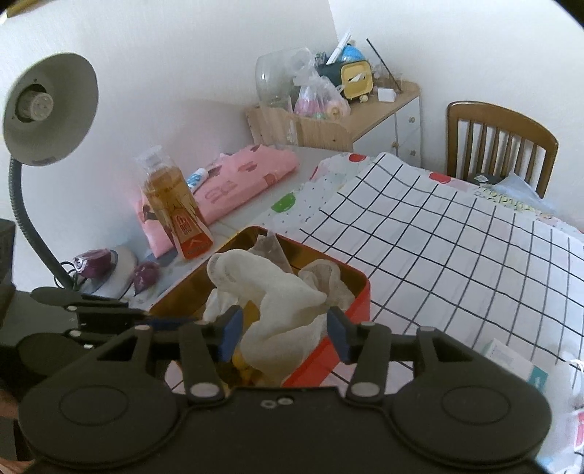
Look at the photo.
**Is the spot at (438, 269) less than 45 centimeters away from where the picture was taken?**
Yes

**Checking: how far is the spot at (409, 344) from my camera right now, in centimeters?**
Around 8.2 centimeters.

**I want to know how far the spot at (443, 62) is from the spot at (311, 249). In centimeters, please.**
That's roughly 100.1 centimeters.

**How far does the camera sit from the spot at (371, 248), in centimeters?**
36.6 centimeters, roughly.

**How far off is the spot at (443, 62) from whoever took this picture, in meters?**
It's roughly 0.720 meters from the lens.

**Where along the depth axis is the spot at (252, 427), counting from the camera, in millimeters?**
Somewhere near 45 millimeters.

